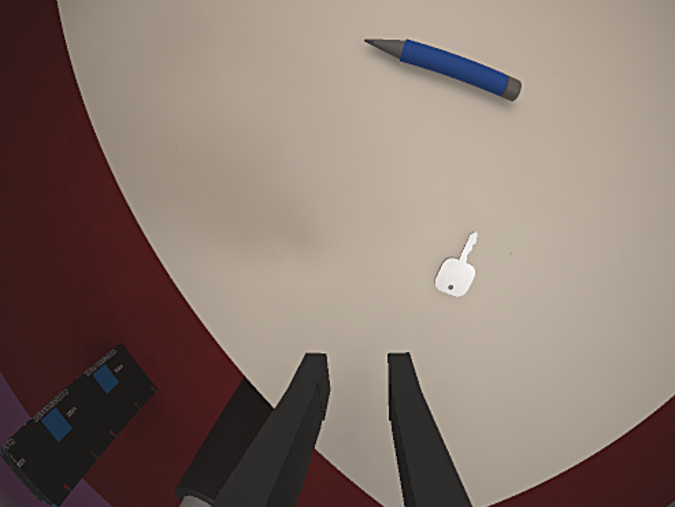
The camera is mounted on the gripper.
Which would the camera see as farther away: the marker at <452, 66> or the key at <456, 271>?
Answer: The key is deeper.
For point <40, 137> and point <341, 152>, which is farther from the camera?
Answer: Point <40, 137> lies farther out.
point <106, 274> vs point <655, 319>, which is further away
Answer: The more distant is point <106, 274>.
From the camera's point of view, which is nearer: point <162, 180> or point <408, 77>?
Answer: The closer one is point <408, 77>.
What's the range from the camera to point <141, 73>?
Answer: It's 0.206 metres away.
